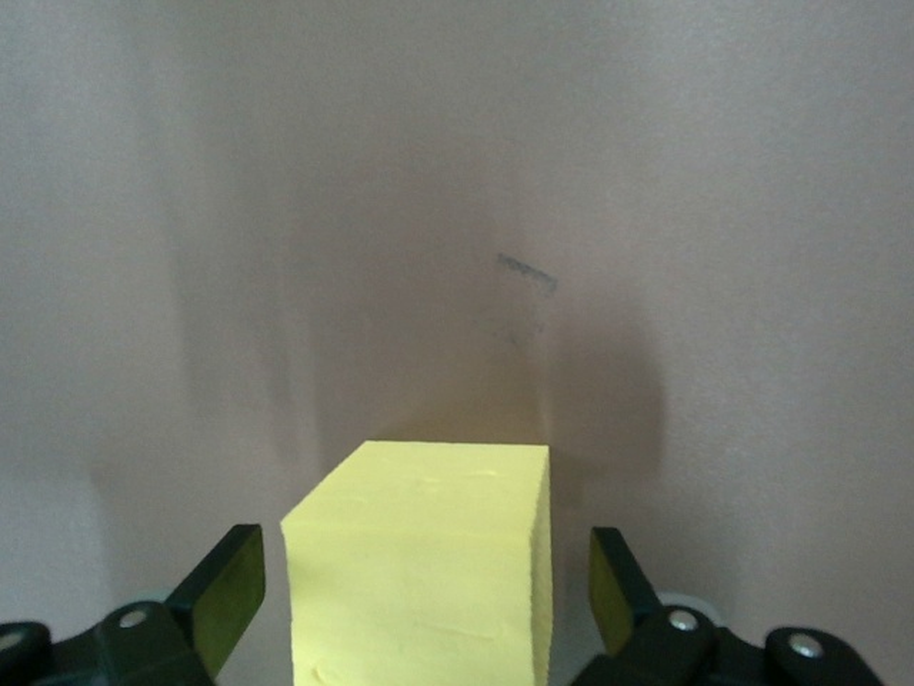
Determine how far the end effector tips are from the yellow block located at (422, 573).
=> approximately 4.3cm
